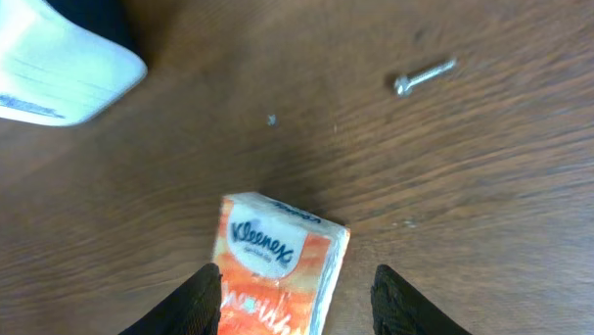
Behind the spot at <370, 141>, at a greater camera distance, sits the spot at <87, 224>, by 0.089 m.
In this image, the depth of the spot at <194, 19> is roughly 0.171 m.
The spot at <381, 95> sits 0.134 m from the camera.
The vector from the spot at <194, 19> to the spot at <504, 83> has a length of 0.151 m.
